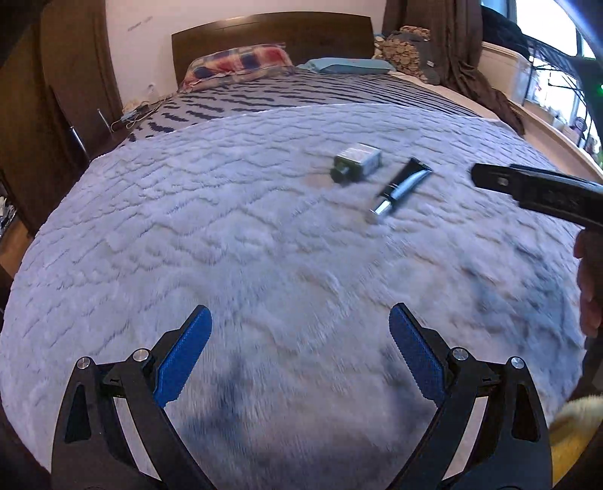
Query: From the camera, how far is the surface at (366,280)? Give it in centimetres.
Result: 17.7 centimetres
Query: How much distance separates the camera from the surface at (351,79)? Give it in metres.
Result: 0.921 metres
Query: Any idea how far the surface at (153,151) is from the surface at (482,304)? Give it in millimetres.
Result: 573 millimetres
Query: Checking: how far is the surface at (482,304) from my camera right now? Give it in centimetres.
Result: 14.7 centimetres
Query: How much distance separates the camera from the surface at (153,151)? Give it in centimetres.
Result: 38.7 centimetres
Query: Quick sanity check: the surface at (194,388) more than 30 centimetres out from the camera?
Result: No
